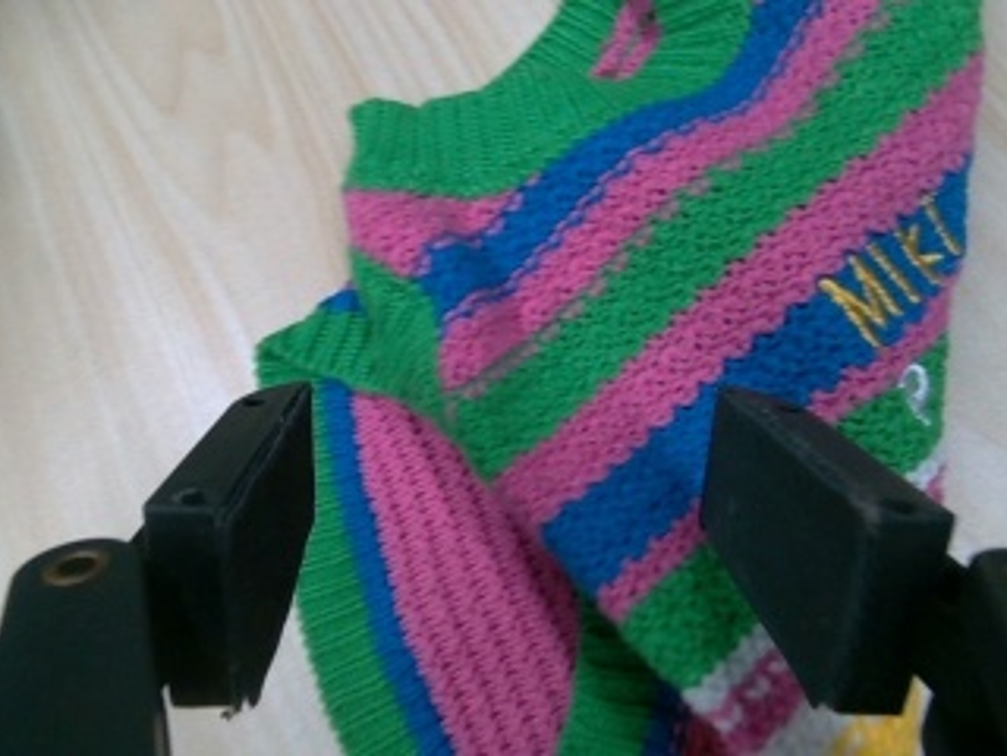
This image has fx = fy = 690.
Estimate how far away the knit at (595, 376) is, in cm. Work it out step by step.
Actual size ≈ 14.5 cm
Endpoints: (262, 376), (942, 376)
Size in pixels = 942 − 262 = 680 px
Distance from the camera = focal length × actual size ÷ size in pixels = 690 × 14.5 ÷ 680 = 14.7 cm
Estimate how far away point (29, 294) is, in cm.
20.0
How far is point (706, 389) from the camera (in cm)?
12.4
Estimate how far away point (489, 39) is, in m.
0.185
